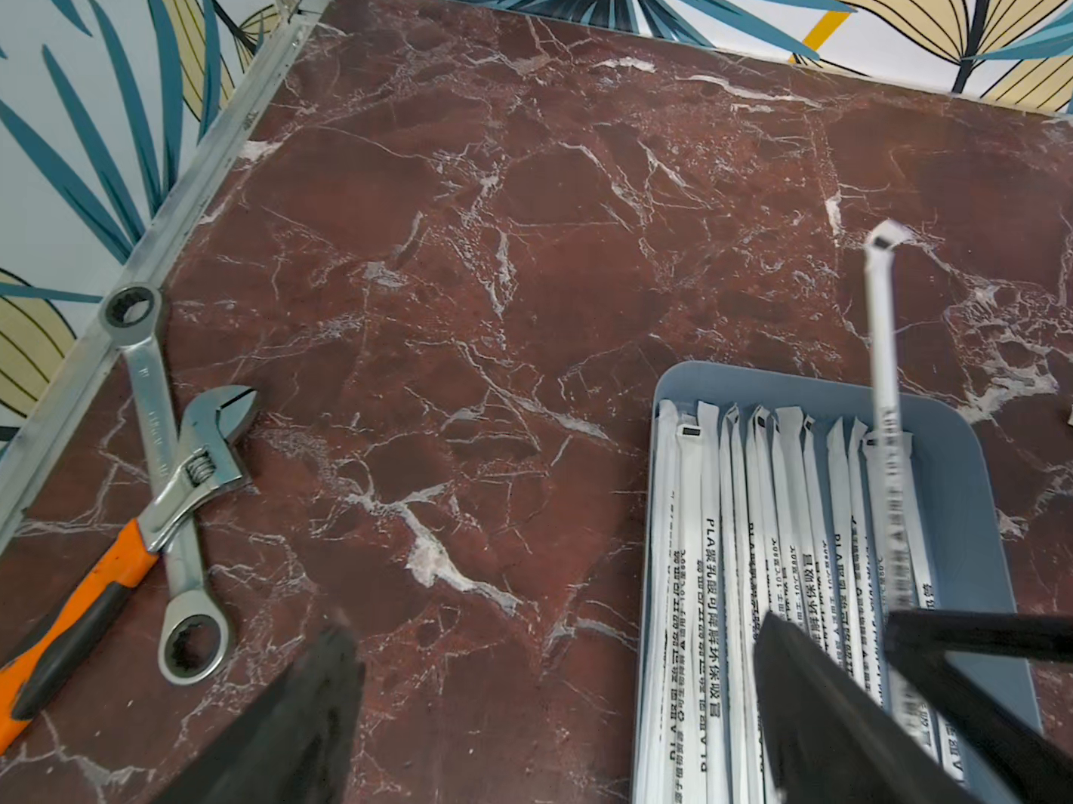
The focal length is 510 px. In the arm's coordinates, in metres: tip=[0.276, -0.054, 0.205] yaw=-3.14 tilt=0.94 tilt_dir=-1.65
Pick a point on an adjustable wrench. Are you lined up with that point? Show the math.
Adjustable wrench: at (12, 696)
Spot straight below the gripper: (517, 633)
Error right in the image: about -0.232 m
Error up in the image: about -0.023 m
Image right, in the arm's axes = (cos(yaw), sin(yaw)) = (cos(-3.14), sin(-3.14)) = (-1.000, -0.002)
Image up, in the arm's axes = (-sin(yaw), cos(yaw)) = (0.002, -1.000)
Move = error right * image right + error up * image up = -0.232 * (-1.000, -0.002) + (-0.023) * (0.002, -1.000) = (0.232, 0.023) m
New position = tip + move = (0.276, -0.054) + (0.232, 0.023) = (0.508, -0.031) m
Distance to move = sqrt(0.232^2 + 0.023^2) = 0.233 m
Lined up (within 0.02 m)? 0.233 >= 0.02, so no
